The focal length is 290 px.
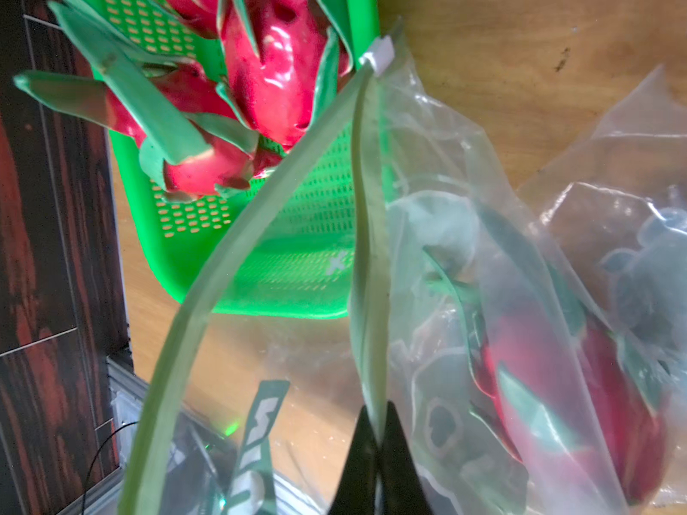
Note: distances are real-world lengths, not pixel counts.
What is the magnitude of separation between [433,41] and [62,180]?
1.970 ft

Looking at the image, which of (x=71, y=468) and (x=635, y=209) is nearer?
(x=635, y=209)

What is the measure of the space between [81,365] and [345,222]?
0.644m

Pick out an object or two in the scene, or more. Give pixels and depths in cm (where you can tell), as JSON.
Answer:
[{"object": "basket", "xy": [290, 285], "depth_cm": 24.8}, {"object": "white slider", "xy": [378, 50]}]

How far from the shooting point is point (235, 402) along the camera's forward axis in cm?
45.3

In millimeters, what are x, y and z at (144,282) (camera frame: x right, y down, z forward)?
(-328, 38, 511)

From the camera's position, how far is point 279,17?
0.553 ft

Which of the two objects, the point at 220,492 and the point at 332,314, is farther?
the point at 220,492

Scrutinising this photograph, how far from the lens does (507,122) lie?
207mm

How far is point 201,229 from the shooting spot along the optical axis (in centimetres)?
32.9

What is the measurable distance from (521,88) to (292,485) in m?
0.517

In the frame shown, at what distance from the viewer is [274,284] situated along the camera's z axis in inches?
10.18

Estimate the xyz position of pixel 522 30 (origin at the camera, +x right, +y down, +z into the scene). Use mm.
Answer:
(127, -150, 192)

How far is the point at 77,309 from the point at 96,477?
393 mm

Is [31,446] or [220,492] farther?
[31,446]

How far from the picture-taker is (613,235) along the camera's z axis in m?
0.188

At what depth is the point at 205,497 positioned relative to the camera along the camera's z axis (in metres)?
0.463

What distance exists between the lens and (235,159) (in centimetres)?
24.7
